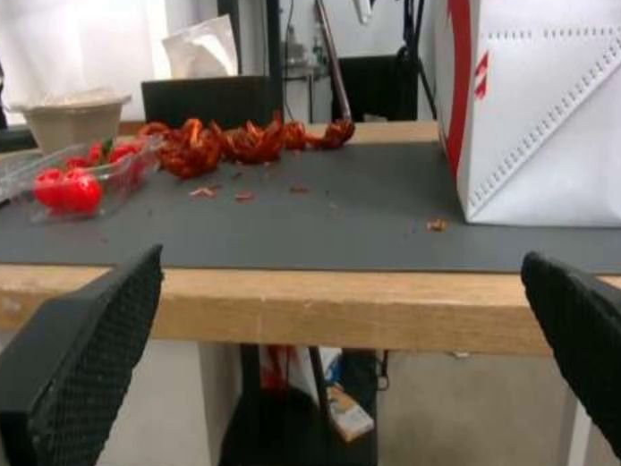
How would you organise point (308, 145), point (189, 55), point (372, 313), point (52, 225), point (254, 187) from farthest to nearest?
point (189, 55), point (308, 145), point (254, 187), point (52, 225), point (372, 313)

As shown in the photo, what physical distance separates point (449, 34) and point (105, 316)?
1.172ft

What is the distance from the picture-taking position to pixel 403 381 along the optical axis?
5.120ft

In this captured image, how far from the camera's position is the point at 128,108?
904 mm

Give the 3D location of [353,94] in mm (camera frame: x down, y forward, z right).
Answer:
(-668, 2807, 280)

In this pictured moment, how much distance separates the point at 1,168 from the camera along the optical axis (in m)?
0.53

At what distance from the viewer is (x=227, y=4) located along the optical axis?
39.64 inches

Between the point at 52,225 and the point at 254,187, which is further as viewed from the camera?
the point at 254,187

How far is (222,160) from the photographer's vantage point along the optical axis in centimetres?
57.0

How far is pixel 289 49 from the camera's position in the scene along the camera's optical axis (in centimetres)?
196.6

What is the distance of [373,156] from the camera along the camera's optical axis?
22.07 inches

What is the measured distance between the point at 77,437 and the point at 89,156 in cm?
46.7

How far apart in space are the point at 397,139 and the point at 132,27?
0.56 metres

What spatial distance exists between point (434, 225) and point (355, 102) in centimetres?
258.4

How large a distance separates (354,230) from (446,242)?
67 mm

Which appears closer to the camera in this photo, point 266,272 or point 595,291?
point 595,291

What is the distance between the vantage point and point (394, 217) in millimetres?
341

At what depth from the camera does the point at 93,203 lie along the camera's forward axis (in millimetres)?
376

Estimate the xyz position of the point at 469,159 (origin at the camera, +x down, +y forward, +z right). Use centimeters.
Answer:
(-3.9, 31.1, 11.3)

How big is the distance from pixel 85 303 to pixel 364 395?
4.465 feet

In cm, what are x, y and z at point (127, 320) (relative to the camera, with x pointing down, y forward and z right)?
(1.5, 9.6, -4.1)

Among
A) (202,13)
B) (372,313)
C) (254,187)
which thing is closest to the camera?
(372,313)
